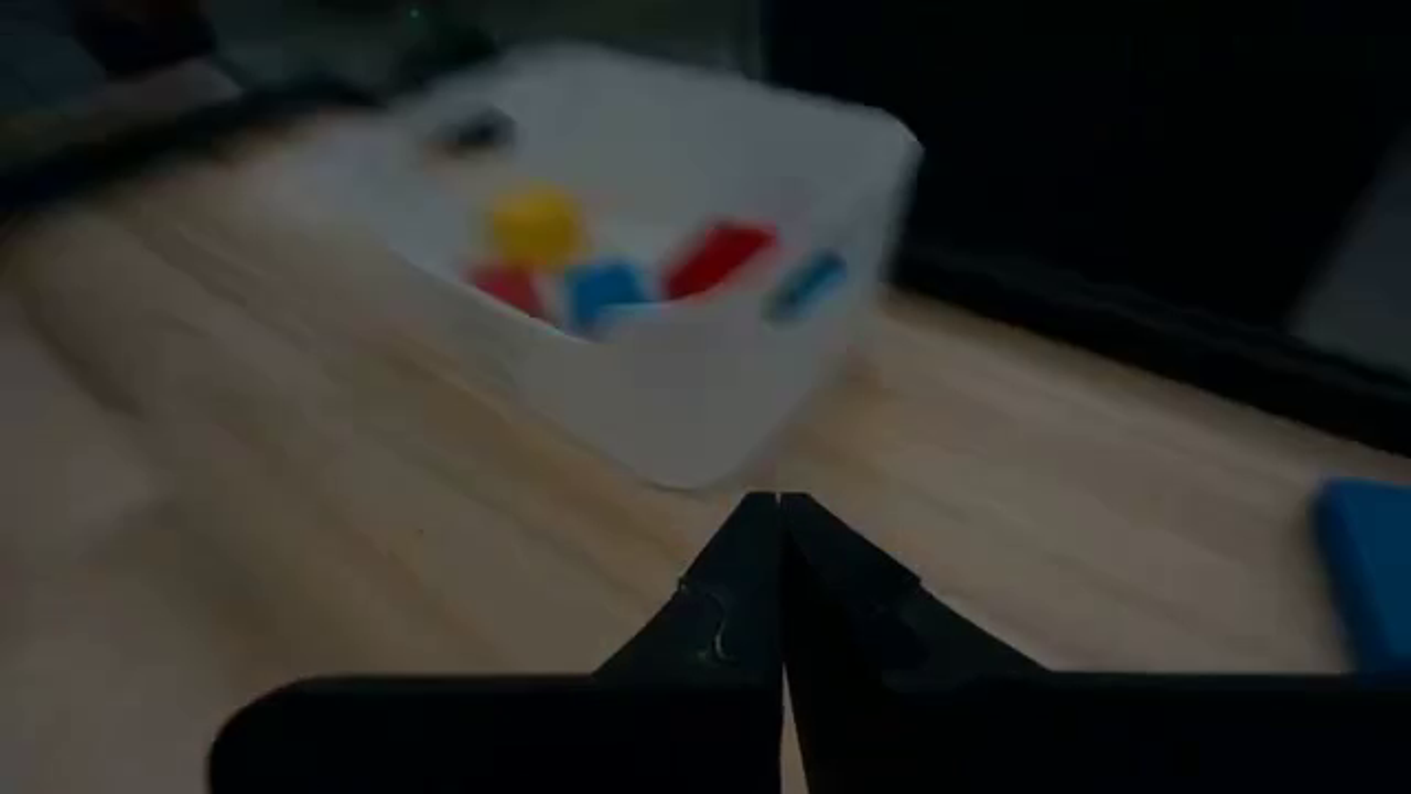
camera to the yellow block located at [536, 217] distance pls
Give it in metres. Roughly 0.329 m from the viewpoint.
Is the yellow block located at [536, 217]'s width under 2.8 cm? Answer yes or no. No.
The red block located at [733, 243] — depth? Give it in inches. The red block located at [733, 243] sits about 11.8 in away.
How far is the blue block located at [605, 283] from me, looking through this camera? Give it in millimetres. The camera is 285 mm from the blue block located at [605, 283].
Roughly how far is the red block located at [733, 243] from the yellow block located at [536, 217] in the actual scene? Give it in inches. Best guess: 3.8 in.
